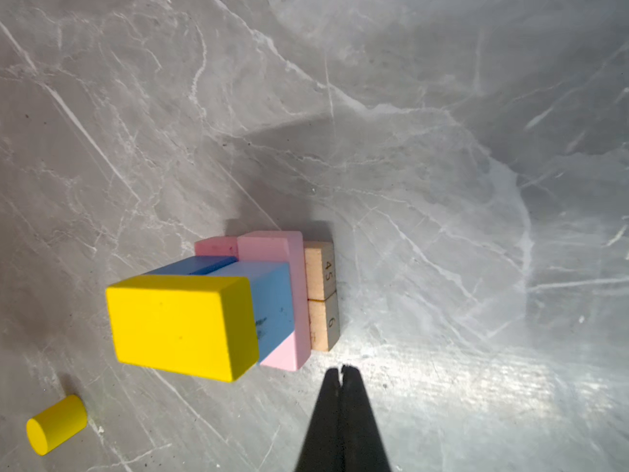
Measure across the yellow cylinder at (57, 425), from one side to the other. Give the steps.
Real span: about 3.0 cm
Edge pixels: (47, 408), (66, 440)
Span in pixels = sqrt((66 - 47)^2 + (440 - 408)^2) = 37 px
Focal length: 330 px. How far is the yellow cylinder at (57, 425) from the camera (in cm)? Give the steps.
Depth = focal length * real span / span in pixels = 330 * 3.0 / 37 = 26.8 cm
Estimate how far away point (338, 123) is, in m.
0.163
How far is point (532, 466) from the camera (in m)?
0.143
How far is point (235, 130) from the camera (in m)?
0.189
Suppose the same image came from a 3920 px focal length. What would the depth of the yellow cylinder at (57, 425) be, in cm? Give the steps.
Depth = focal length * real span / span in pixels = 3920 * 3.0 / 37 = 317.8 cm
